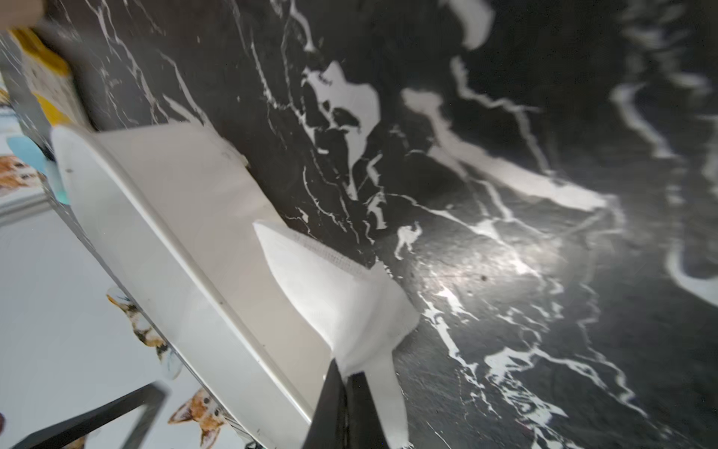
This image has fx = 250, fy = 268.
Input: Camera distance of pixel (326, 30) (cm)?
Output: I'd say 9.9 cm.
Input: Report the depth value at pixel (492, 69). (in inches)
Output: About 3.1 in.
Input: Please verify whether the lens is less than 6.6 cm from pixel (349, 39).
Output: no
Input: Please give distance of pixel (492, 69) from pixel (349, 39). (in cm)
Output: 5.3 cm
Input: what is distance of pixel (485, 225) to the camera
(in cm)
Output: Roughly 10.2 cm from the viewpoint.
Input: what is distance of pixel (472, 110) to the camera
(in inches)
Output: I'd say 3.4 in.
